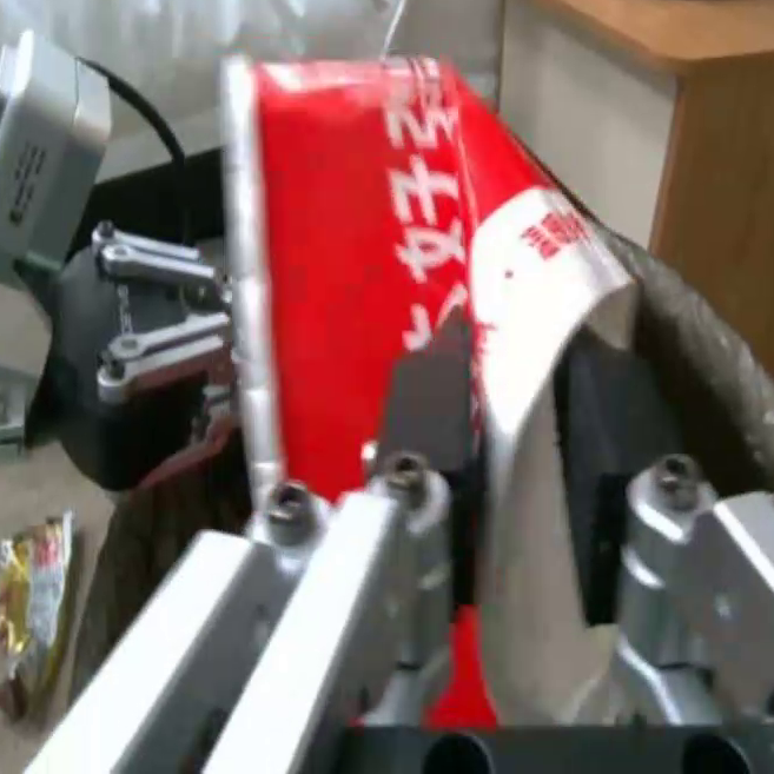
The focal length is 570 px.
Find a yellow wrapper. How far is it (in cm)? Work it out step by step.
Position in the image: (35, 557)
Edges: (26, 712), (35, 525)
Size in the image = √((35 - 26)² + (712 - 525)²) = 187 px
Physical size ≈ 20.1 cm
Depth = focal length · physical size / size in the image = 570 · 20.1 / 187 = 61.3 cm
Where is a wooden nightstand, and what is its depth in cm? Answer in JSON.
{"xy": [719, 130], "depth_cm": 52.4}
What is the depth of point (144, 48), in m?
0.637
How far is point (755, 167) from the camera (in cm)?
56.2
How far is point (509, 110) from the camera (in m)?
0.814
